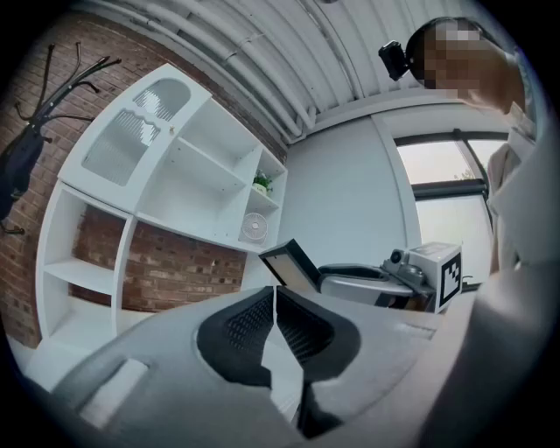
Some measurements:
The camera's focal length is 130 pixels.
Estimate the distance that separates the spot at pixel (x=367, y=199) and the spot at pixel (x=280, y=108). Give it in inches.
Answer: I'd say 43.6 in.
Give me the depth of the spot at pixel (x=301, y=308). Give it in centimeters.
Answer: The depth is 7.9 cm.
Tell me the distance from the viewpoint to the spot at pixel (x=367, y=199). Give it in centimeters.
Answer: I'd estimate 86.1 cm.
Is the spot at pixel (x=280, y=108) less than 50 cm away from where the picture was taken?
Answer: no
